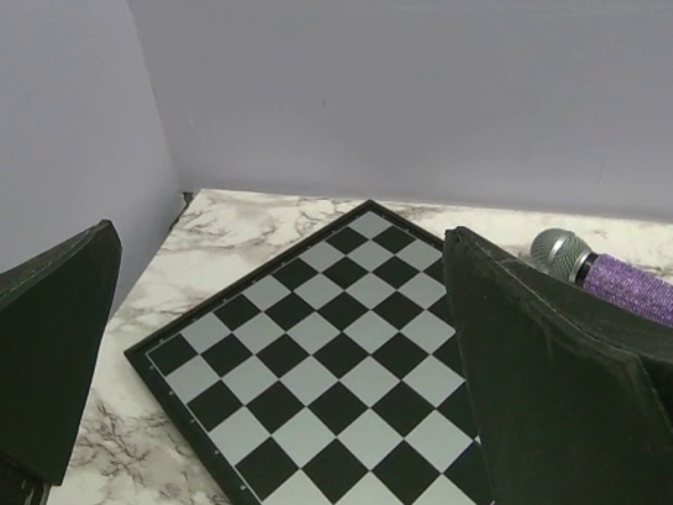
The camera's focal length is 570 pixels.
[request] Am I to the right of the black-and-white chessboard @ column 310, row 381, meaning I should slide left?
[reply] No
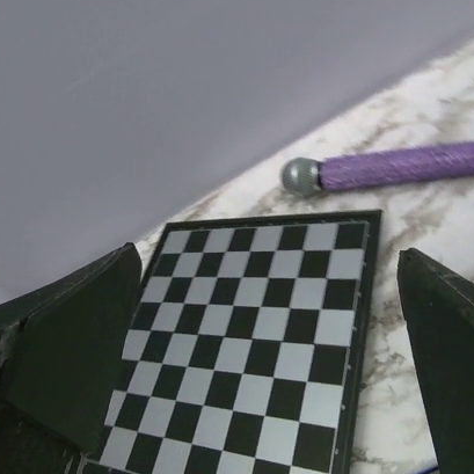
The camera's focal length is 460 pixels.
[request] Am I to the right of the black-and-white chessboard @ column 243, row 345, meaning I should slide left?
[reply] Yes
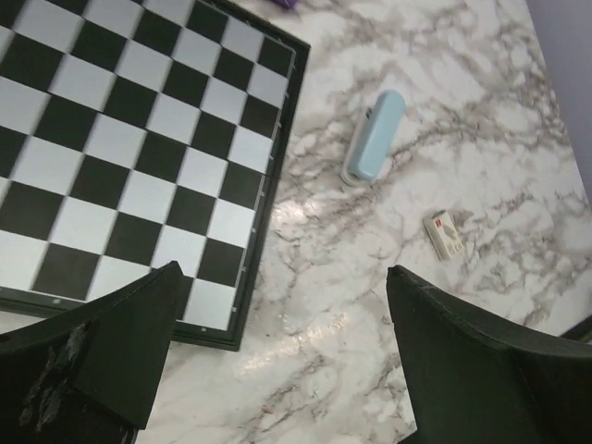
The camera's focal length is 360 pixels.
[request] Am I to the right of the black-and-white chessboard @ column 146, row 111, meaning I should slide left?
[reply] Yes
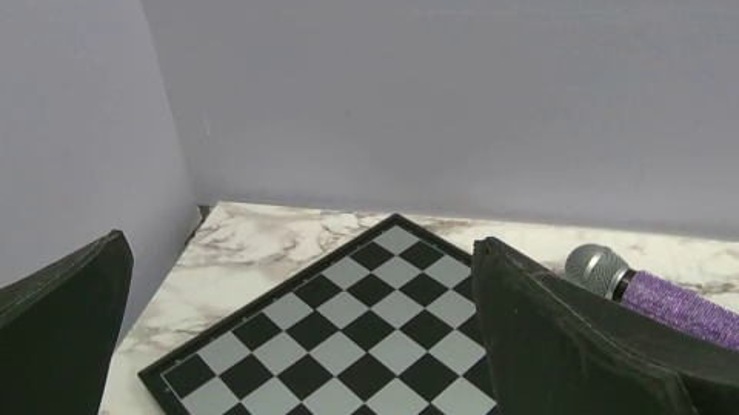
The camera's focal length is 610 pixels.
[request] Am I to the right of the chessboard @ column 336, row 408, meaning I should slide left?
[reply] No
